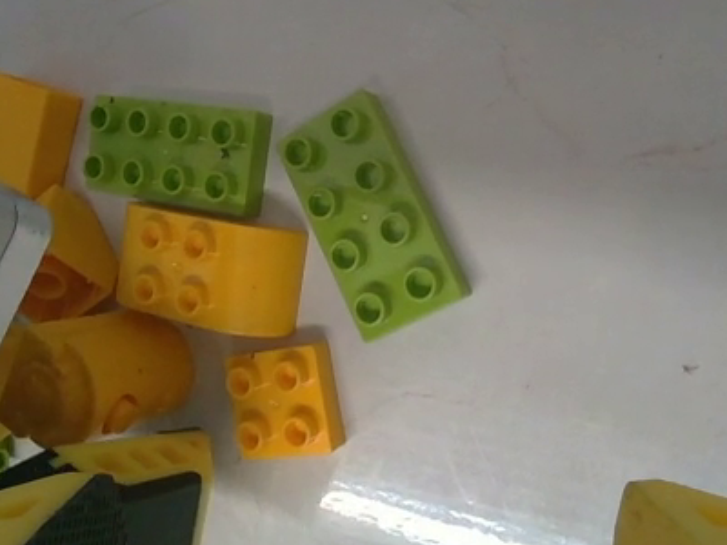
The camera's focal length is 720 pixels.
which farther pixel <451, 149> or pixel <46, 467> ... Pixel <451, 149>
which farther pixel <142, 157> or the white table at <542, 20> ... Pixel <142, 157>
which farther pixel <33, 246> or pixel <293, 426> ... Pixel <293, 426>
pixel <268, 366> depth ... 21.1 centimeters
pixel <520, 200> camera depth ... 18.8 centimeters
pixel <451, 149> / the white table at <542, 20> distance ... 4.0 centimeters
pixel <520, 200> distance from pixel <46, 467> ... 13.3 centimeters
